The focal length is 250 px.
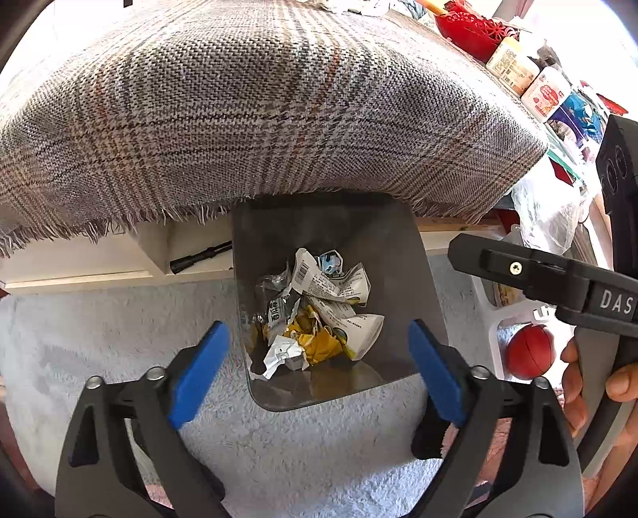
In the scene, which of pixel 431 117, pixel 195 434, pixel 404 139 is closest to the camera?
pixel 431 117

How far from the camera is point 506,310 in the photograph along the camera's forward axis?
0.450 meters

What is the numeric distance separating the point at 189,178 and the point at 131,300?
341 mm

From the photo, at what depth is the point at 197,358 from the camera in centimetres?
7.6

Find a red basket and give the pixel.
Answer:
(474, 28)

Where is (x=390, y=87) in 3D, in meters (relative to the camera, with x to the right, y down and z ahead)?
(0.040, -0.096, 0.110)

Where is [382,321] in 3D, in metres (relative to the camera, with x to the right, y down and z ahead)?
(0.084, 0.086, 0.312)

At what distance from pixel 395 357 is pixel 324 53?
302 mm

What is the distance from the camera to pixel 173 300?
36.4 centimetres

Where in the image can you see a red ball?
(530, 350)

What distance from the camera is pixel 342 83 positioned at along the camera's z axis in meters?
0.104

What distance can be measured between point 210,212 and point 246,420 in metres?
0.336

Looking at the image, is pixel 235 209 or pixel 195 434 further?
pixel 195 434

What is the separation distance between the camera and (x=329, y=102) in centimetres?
11.5

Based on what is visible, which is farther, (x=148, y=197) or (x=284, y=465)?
(x=284, y=465)

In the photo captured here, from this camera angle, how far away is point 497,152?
0.172 m

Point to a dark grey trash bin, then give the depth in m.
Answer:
(399,255), 0.285 m

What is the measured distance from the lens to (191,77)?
81 mm

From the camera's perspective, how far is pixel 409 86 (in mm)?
111

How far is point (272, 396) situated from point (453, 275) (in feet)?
1.681
